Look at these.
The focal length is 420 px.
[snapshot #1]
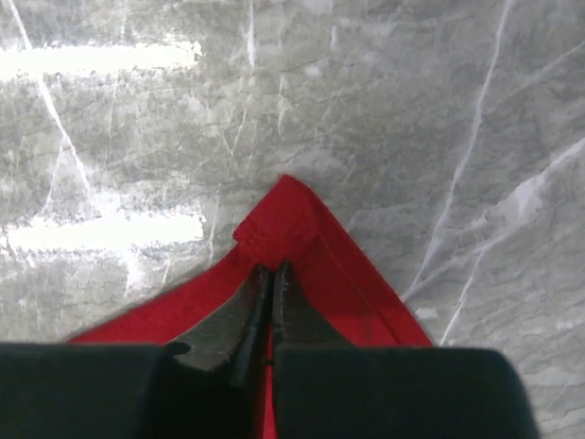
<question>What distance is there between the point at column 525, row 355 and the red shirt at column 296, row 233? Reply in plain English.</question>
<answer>approx 11.3 cm</answer>
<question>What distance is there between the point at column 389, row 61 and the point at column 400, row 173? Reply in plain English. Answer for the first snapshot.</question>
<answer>Approximately 3.6 cm.</answer>
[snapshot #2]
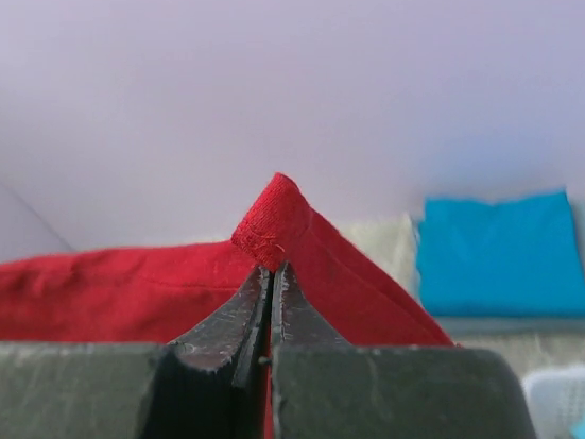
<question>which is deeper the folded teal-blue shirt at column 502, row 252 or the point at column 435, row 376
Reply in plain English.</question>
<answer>The folded teal-blue shirt at column 502, row 252 is more distant.</answer>
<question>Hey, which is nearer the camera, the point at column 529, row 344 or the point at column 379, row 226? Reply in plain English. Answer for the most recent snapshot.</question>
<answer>The point at column 529, row 344 is in front.</answer>
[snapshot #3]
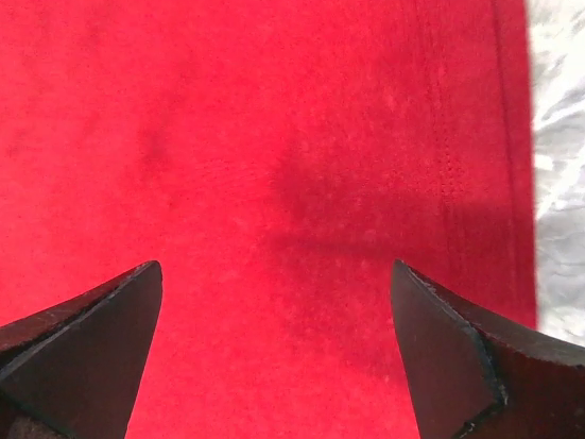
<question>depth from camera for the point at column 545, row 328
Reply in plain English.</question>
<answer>The depth is 17.2 cm.</answer>
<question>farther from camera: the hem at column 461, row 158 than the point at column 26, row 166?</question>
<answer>no</answer>
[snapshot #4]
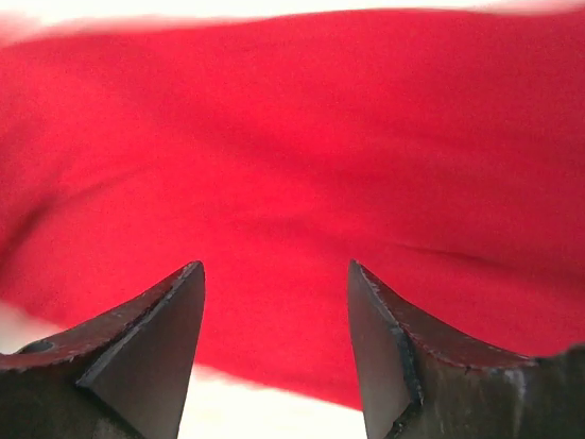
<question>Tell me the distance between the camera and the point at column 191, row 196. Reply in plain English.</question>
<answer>It's 25.9 cm away.</answer>
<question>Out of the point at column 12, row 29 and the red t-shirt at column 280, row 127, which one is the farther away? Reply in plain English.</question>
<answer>The point at column 12, row 29 is the more distant one.</answer>
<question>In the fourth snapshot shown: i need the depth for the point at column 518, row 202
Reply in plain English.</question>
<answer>Estimated at 19.9 cm.</answer>
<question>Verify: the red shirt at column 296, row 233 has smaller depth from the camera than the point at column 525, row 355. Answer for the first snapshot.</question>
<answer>yes</answer>
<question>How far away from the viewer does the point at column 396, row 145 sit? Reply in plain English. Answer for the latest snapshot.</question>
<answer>I'd say 21.1 cm.</answer>
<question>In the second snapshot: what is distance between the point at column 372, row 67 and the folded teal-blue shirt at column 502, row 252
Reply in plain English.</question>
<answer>Roughly 34.0 cm.</answer>
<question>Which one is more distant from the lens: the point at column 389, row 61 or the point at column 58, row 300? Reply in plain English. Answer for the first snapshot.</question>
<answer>The farther one is the point at column 58, row 300.</answer>
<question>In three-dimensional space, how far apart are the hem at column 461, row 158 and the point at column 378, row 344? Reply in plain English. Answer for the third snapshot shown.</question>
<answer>About 9.3 cm, straight-line.</answer>
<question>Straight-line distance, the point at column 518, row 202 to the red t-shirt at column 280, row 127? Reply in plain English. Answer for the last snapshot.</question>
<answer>Best guess: 12.6 cm.</answer>
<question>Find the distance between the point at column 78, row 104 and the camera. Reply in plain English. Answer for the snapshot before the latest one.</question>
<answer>Somewhere near 20.6 cm.</answer>
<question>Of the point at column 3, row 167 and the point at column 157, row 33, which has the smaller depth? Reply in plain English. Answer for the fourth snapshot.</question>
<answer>The point at column 157, row 33.</answer>
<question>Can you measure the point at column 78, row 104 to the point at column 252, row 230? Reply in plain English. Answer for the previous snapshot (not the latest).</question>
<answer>Roughly 10.8 cm.</answer>
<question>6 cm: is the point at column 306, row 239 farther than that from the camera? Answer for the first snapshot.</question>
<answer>yes</answer>
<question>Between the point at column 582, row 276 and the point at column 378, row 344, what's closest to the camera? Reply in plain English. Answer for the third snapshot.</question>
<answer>The point at column 582, row 276, it seems.</answer>
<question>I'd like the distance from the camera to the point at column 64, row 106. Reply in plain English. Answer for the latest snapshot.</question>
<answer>Looks like 27.5 cm.</answer>
